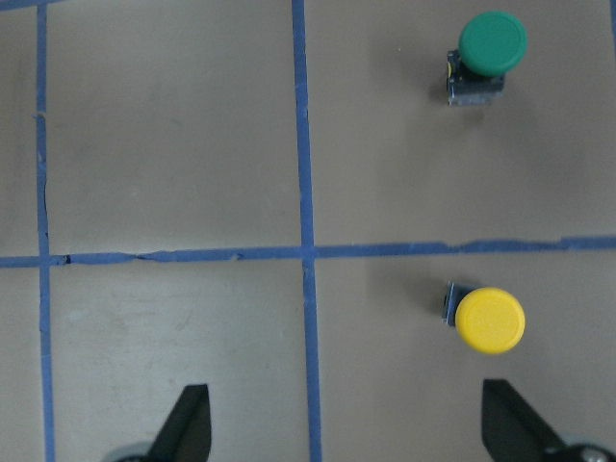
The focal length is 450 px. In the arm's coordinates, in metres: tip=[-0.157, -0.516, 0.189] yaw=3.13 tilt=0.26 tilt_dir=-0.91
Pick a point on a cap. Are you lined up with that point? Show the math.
Cap: at (491, 321)
Going straight down, the gripper lands at: (366, 325)
Offset right in the picture ≈ 0.077 m
Offset up in the picture ≈ 0.012 m
Picture right, in the arm's axes = (cos(yaw), sin(yaw)) = (cos(3.13), sin(3.13)) = (-1.000, 0.012)
Picture up, in the arm's axes = (-sin(yaw), cos(yaw)) = (-0.012, -1.000)
Move = offset right * picture right + offset up * picture up = 0.077 * (-1.000, 0.012) + 0.012 * (-0.012, -1.000) = (-0.077, -0.011) m
Goal = tip + move = (-0.157, -0.516) + (-0.077, -0.011) = (-0.234, -0.527) m
Distance to move = sqrt((-0.077)^2 + (-0.011)^2) = 0.078 m
Lined up (within 0.02 m)? 0.078 >= 0.02, so no
